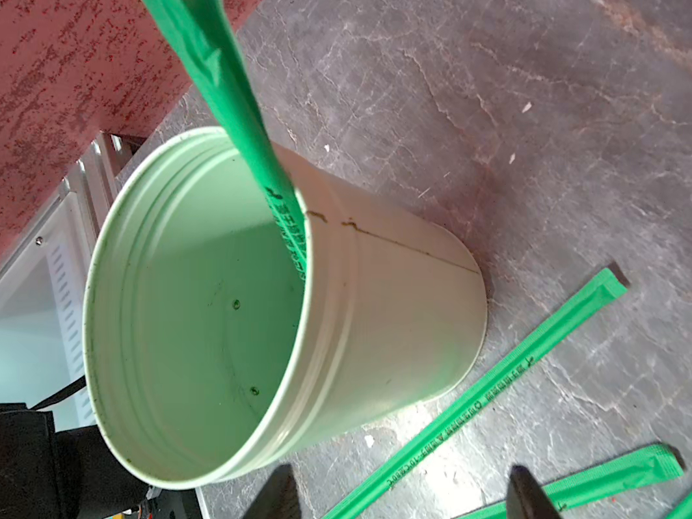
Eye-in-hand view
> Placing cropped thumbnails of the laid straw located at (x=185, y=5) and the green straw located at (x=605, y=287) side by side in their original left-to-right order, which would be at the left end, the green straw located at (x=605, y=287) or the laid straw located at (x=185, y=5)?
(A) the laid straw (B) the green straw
A
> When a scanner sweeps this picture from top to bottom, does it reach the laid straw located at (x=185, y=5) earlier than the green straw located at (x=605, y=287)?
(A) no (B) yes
B
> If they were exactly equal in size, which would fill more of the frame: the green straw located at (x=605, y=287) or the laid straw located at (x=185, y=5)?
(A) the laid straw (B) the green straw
A
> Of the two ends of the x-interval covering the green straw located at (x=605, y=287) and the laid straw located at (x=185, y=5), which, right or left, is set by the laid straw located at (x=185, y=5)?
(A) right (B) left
B
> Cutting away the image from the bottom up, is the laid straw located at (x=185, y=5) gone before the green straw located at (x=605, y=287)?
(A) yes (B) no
B
